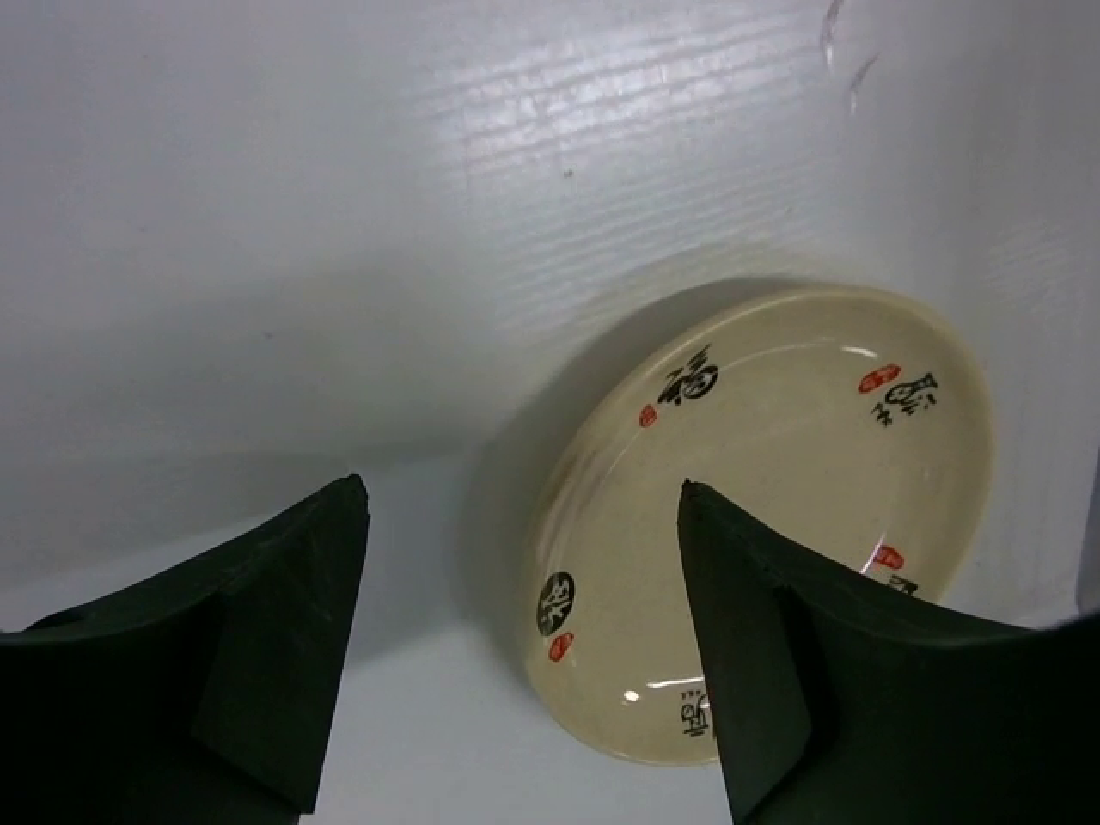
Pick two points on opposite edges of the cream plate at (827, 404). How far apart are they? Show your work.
Actual size ≈ 15.2 cm
Edge pixels: (528, 669), (966, 353)
Size in pixels = √((966 - 528)² + (669 - 353)²) = 540 px
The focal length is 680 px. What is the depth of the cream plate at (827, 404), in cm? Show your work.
Depth = focal length · actual size / size in pixels = 680 · 15.2 / 540 = 19.1 cm
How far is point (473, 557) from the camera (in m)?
0.173
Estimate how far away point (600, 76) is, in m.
0.139
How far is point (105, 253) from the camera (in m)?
0.122
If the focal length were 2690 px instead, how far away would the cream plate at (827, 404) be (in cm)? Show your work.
Depth = focal length · actual size / size in pixels = 2690 · 15.2 / 540 = 75.7 cm
